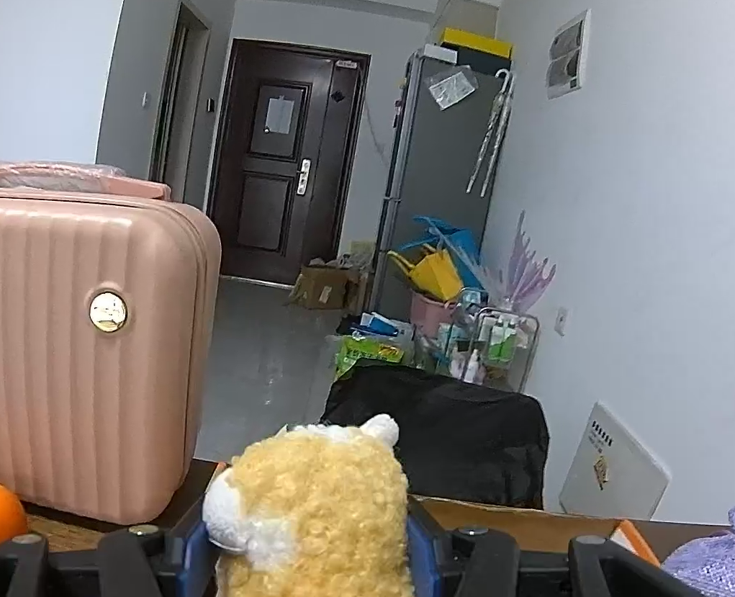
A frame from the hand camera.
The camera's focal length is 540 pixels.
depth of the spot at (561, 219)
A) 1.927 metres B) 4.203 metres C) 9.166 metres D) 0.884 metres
A) 1.927 metres
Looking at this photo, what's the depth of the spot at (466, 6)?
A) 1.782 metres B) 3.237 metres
B) 3.237 metres
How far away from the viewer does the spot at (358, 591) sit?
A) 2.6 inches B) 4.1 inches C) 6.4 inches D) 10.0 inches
B) 4.1 inches
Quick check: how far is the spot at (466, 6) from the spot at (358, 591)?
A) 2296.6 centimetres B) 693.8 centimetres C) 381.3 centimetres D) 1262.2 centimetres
C) 381.3 centimetres
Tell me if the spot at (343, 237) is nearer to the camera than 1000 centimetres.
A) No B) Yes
B) Yes
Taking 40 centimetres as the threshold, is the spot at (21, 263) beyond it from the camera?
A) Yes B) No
B) No
